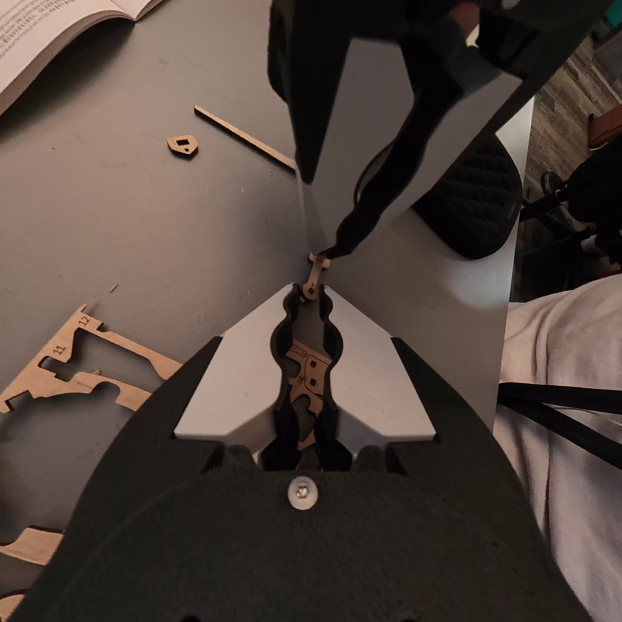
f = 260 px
How much is the distance from the grey tabletop @ (x=141, y=215) to the slim wooden stick @ (x=242, y=134)? Tell me briefly.
Answer:
About 8 cm, straight-line.
Checking: how far is the open instruction booklet @ (x=50, y=37) from my camera right now? Tell me briefly.
Answer:
Looks like 11 cm.
Estimate the extra distance from the camera to the surface at (x=461, y=378) compared with the slim wooden stick @ (x=242, y=134). Answer in a sentence.
Answer:
It's 4 cm deeper.
Given the surface at (x=242, y=341) and the grey tabletop @ (x=141, y=215), return the one closer to the camera. Tell me briefly.
Answer:
Going with the surface at (x=242, y=341).
camera to the surface at (x=615, y=60) distance pls
Tell me briefly.
Answer:
About 256 cm.
